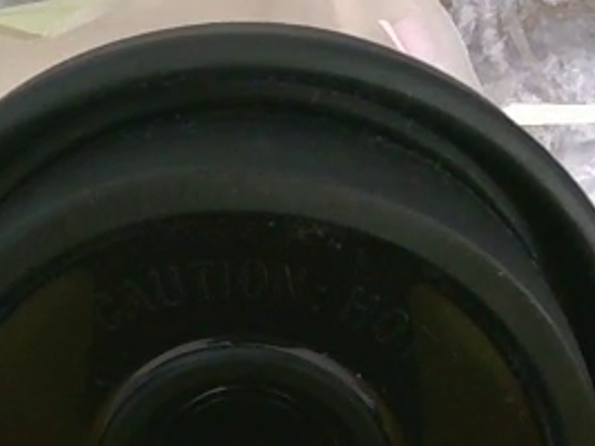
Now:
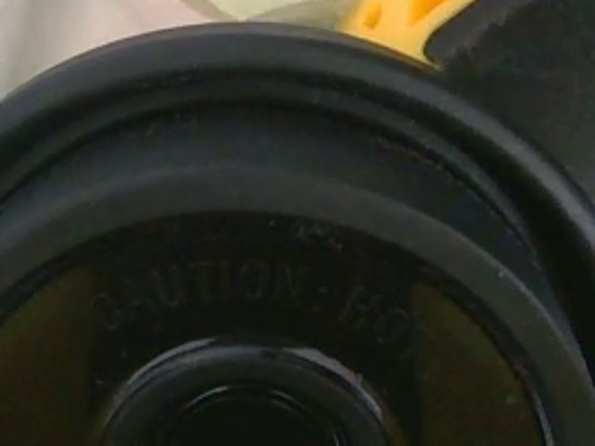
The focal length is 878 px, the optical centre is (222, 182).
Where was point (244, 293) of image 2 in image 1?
moved
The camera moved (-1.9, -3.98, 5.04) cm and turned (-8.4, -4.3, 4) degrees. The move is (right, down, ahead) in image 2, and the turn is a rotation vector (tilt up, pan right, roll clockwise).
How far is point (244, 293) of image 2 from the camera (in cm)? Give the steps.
Same point in image 1: it moved, so can't triangulate
Depth ≈ 7.7 cm
